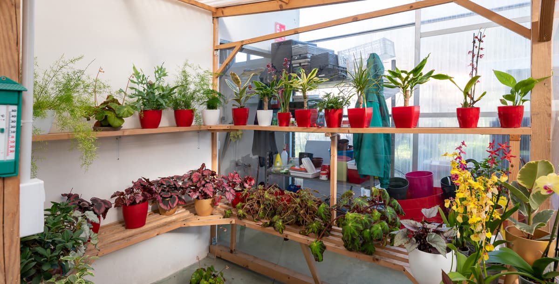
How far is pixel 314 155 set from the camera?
2770 millimetres

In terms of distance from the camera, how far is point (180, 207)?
3066 millimetres

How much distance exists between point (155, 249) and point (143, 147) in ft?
3.13

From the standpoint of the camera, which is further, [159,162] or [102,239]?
[159,162]

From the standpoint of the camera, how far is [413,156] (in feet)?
7.63

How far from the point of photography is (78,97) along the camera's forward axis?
2.13 metres

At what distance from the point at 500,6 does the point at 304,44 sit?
1.41 m

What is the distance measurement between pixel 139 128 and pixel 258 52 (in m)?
1.30

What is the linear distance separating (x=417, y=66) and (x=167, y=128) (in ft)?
6.34

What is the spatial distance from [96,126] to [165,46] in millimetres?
978

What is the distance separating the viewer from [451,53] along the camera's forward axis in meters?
2.18

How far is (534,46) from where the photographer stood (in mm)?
1789

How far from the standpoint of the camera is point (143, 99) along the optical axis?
262cm

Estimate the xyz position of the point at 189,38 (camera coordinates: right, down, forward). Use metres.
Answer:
(-0.86, -0.99, 3.08)

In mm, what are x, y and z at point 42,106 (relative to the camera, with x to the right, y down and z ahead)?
(-1414, -214, 1915)

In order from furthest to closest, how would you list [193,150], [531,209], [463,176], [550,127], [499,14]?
[193,150]
[499,14]
[550,127]
[531,209]
[463,176]

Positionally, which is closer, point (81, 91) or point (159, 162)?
point (81, 91)

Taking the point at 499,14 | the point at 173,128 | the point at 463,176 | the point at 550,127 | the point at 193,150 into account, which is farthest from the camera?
the point at 193,150

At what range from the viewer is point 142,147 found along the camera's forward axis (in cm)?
281

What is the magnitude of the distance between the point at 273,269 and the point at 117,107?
190cm

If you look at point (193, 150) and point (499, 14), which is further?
point (193, 150)

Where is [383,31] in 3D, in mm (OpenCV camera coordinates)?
(782, -829, 2426)

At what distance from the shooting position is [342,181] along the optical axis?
259 cm
